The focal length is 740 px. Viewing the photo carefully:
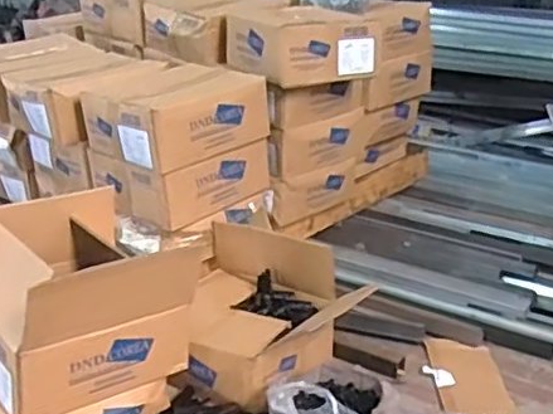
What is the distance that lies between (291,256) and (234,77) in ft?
1.29

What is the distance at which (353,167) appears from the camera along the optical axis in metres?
2.00

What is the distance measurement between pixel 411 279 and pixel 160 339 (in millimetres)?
719

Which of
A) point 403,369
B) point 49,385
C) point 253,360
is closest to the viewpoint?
point 49,385

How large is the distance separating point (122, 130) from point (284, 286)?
0.47 meters

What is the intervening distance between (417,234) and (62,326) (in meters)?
1.16

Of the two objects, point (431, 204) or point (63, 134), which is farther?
point (431, 204)

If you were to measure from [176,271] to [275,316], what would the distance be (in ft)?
0.97

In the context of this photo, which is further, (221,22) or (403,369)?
(221,22)

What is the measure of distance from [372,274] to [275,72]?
540 millimetres

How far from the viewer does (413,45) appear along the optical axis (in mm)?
2013

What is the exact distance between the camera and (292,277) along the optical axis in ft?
5.22

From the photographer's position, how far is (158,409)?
4.403 feet

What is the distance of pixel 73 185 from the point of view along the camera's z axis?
1.80m

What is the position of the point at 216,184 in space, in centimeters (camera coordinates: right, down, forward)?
(-13.2, -5.0, 163.4)

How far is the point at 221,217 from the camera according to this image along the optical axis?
5.418ft

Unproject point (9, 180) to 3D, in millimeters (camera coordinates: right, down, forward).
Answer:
(-711, -71, 2024)

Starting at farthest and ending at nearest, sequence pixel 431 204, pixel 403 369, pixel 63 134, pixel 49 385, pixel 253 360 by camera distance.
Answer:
pixel 431 204 → pixel 63 134 → pixel 403 369 → pixel 253 360 → pixel 49 385

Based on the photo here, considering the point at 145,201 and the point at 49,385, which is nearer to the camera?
the point at 49,385

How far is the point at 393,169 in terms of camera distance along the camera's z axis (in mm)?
2269

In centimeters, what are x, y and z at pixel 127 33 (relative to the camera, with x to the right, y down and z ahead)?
(-40.8, -47.8, 206.1)

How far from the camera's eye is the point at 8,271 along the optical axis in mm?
1220

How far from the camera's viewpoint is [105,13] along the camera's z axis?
2.08 m
